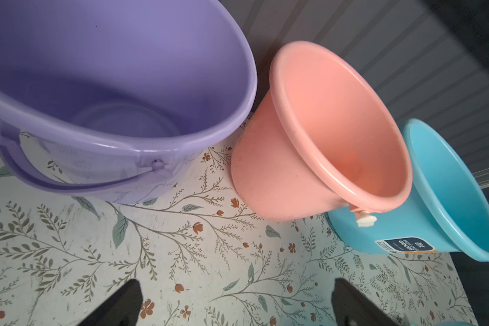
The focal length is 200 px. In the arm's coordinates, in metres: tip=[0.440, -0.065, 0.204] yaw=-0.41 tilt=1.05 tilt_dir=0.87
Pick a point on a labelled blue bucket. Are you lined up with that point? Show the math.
Labelled blue bucket: pixel (444, 219)
Going straight down, the gripper lands at: (167, 292)
Error right in the picture ≈ 0.288 m
Error up in the picture ≈ 0.073 m
Picture right, in the arm's axes = (cos(yaw), sin(yaw)) = (cos(-0.41), sin(-0.41)) = (0.917, -0.399)
Picture up, in the arm's axes = (-sin(yaw), cos(yaw)) = (0.399, 0.917)
Move = error right · picture right + error up · picture up = 0.288 · (0.917, -0.399) + 0.073 · (0.399, 0.917) = (0.293, -0.048) m
New position = tip + move = (0.440, -0.065) + (0.293, -0.048) = (0.733, -0.113) m
Length of the move = √(0.293² + (-0.048)²) = 0.297 m
Lined up (within 0.02 m)? 0.297 ≥ 0.02, so no
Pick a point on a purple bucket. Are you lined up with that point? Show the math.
Purple bucket: pixel (127, 81)
Going straight down, the gripper lands at: (167, 292)
Error right in the picture ≈ -0.103 m
Error up in the picture ≈ 0.239 m
Picture right, in the arm's axes = (cos(yaw), sin(yaw)) = (cos(-0.41), sin(-0.41)) = (0.917, -0.399)
Picture up, in the arm's axes = (-sin(yaw), cos(yaw)) = (0.399, 0.917)
Move = error right · picture right + error up · picture up = -0.103 · (0.917, -0.399) + 0.239 · (0.399, 0.917) = (0.001, 0.260) m
New position = tip + move = (0.440, -0.065) + (0.001, 0.260) = (0.441, 0.195) m
Length of the move = √(0.001² + 0.260²) = 0.260 m
Lined up (within 0.02 m)? 0.260 ≥ 0.02, so no
